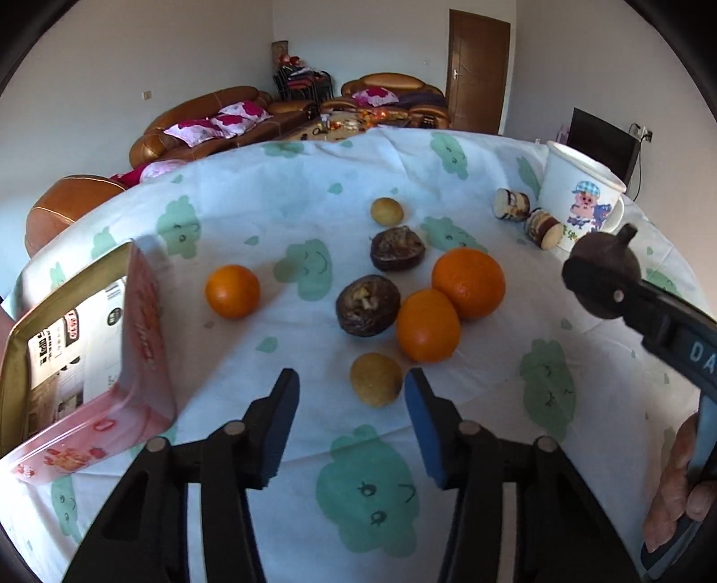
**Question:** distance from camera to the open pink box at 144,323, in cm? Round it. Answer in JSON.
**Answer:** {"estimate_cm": 14}

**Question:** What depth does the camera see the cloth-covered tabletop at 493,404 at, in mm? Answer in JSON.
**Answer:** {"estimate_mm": 128}

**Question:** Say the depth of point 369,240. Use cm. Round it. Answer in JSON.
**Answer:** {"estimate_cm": 22}

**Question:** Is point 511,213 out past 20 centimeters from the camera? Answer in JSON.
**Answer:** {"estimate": true}

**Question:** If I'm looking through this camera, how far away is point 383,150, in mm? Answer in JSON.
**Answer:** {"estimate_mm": 241}

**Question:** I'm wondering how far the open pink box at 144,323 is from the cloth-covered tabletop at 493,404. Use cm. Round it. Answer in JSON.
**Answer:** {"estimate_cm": 21}

